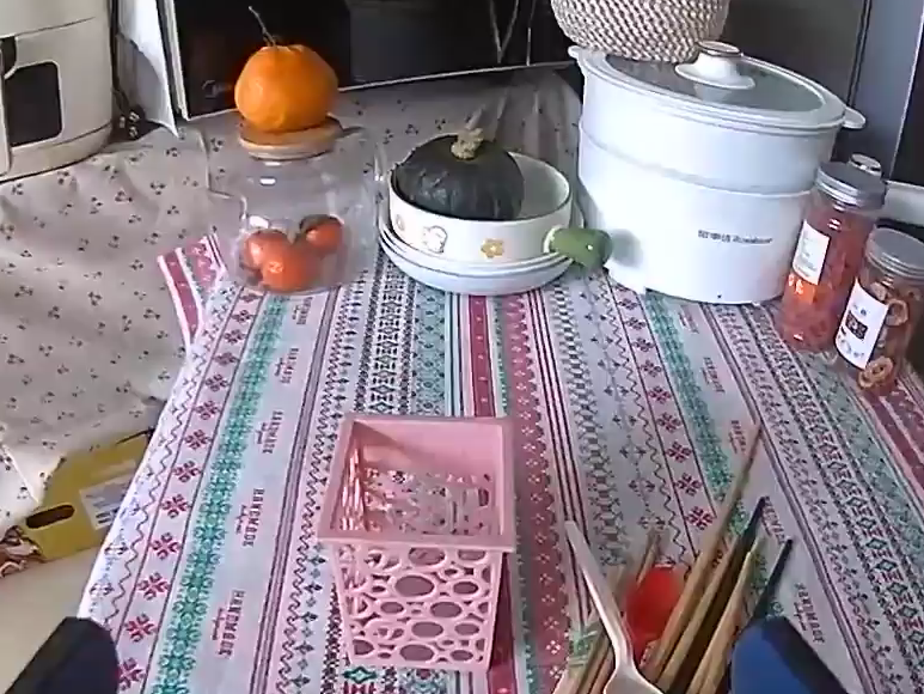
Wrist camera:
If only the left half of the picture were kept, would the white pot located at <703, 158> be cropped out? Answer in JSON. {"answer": "yes"}
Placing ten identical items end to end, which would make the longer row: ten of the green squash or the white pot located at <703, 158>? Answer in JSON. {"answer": "the white pot"}
